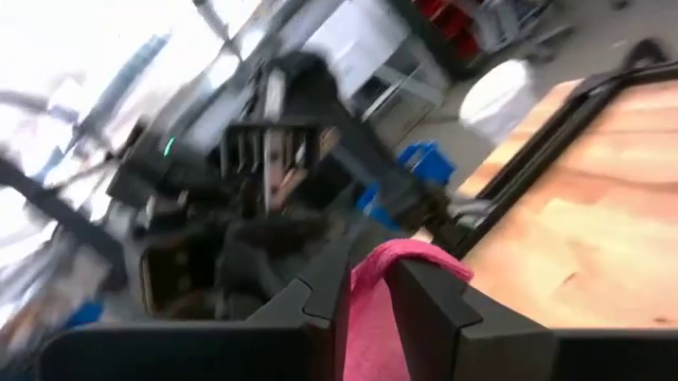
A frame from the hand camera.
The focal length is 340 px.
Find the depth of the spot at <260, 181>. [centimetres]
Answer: 20.0 cm
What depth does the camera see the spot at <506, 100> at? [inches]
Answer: 61.6 in
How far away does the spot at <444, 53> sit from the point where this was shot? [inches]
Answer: 152.0 in
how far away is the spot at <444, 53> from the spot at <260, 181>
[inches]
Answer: 163.9 in
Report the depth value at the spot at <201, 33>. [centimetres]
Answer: 349.8 cm
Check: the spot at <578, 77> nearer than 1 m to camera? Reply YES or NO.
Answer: NO
